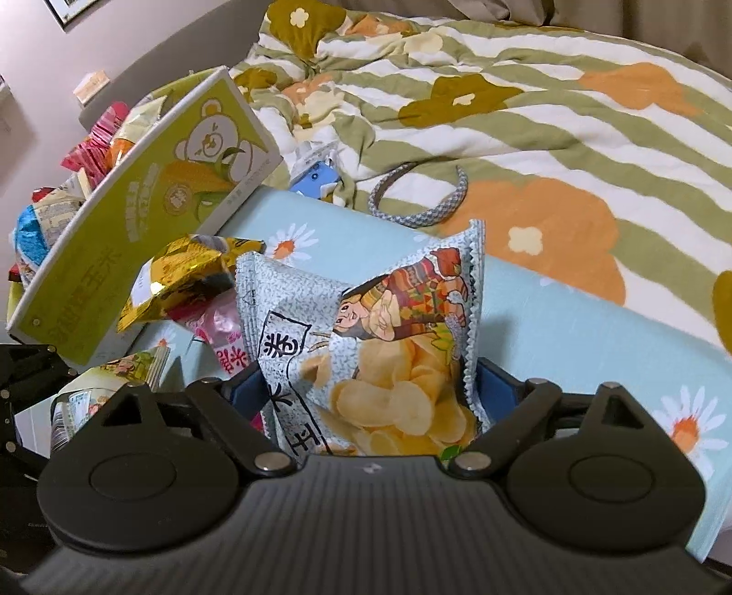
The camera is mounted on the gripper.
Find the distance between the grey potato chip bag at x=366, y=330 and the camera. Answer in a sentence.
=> That's 11.3 cm.
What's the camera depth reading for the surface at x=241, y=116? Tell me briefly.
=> 26.4 cm or so.
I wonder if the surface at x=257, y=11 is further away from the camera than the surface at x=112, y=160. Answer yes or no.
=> Yes.
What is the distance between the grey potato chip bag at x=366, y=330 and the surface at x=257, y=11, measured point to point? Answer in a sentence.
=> My estimate is 165.8 cm.
